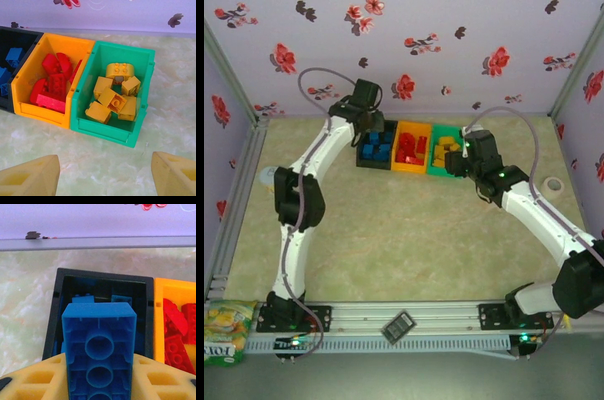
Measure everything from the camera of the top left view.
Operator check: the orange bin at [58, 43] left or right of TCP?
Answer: left
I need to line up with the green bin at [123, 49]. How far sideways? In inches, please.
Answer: 1.6 right
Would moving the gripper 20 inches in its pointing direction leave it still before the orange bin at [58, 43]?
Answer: nope
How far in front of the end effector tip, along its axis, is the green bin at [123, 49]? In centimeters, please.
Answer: 25.5
